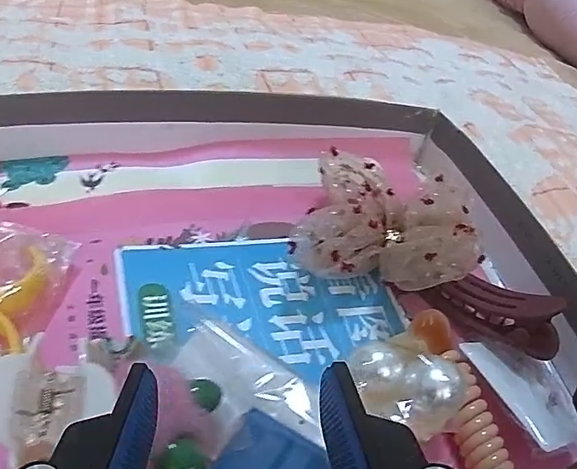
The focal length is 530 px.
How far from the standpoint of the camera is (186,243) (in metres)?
0.235

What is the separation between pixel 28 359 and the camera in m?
0.135

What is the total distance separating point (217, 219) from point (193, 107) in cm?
6.5

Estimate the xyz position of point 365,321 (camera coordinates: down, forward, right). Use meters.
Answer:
(0.038, 0.225, 0.034)

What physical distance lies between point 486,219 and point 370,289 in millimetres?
96

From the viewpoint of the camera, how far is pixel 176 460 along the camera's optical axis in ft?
0.443

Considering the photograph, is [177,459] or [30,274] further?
[30,274]

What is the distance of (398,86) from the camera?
0.414 m

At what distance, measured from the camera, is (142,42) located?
14.90 inches

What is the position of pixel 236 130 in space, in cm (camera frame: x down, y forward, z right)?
(-5.8, 28.6, -2.8)

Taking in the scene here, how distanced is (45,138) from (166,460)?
0.606 feet

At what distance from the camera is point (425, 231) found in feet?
0.742

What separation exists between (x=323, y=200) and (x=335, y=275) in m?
0.075

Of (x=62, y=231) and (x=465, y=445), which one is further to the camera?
(x=62, y=231)

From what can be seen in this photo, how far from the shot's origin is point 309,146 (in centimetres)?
30.6

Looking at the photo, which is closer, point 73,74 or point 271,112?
point 271,112

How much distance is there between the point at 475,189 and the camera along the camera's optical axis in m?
0.297

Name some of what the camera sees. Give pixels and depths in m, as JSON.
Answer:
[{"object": "maroon hair clip", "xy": [485, 308], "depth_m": 0.227}]
